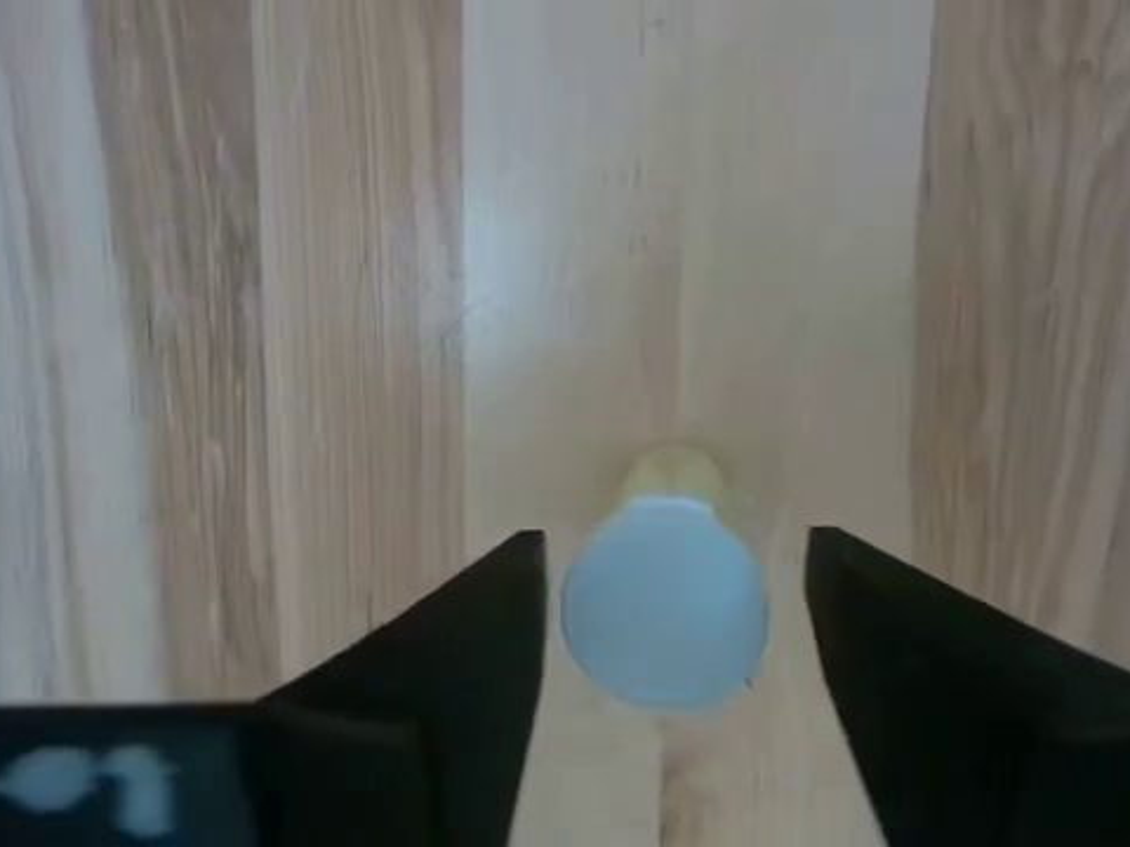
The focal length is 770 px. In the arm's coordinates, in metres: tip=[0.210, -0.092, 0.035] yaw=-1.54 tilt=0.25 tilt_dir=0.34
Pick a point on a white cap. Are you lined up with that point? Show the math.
White cap: pixel (667, 605)
Going straight down, the gripper lands at: (686, 565)
Offset right in the image: about -0.002 m
Offset up in the image: about -0.002 m
Image right, in the arm's axes = (cos(yaw), sin(yaw)) = (cos(-1.54), sin(-1.54)) = (0.031, -1.000)
Image up, in the arm's axes = (-sin(yaw), cos(yaw)) = (1.000, 0.031)
Move = offset right * image right + offset up * image up = -0.002 * (0.031, -1.000) + (-0.002) * (1.000, 0.031) = (-0.002, 0.002) m
New position = tip + move = (0.210, -0.092) + (-0.002, 0.002) = (0.208, -0.090) m
Distance to move = sqrt((-0.002)^2 + 0.002^2) = 0.003 m
Lined up (within 0.02 m)? 0.003 < 0.02, so yes
